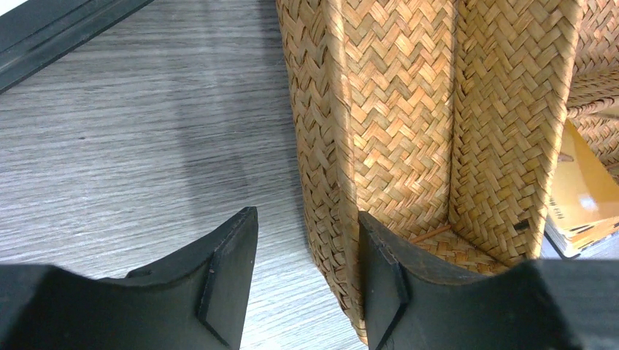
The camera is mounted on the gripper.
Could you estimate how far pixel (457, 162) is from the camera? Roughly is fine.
19 centimeters from the camera.
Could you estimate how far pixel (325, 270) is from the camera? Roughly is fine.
16 centimeters from the camera.
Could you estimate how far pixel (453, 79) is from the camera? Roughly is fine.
18 centimeters from the camera.
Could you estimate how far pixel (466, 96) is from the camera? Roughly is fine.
17 centimeters from the camera.
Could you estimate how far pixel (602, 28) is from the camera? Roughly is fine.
21 centimeters from the camera.
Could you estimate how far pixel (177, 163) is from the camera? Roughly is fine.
14 centimeters from the camera.
